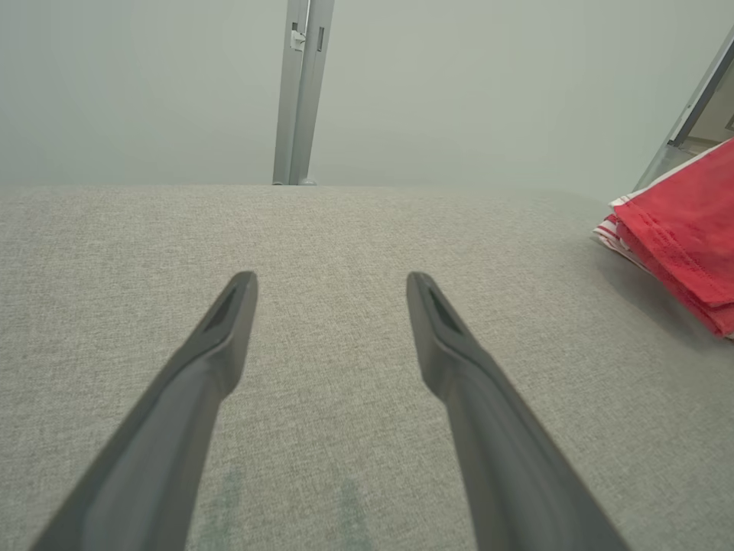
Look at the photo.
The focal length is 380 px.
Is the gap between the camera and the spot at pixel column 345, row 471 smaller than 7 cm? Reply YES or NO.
NO

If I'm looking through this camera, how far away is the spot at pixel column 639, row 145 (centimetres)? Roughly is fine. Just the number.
102

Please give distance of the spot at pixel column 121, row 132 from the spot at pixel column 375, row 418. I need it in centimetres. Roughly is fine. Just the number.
57

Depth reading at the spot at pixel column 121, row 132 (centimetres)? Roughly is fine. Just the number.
51

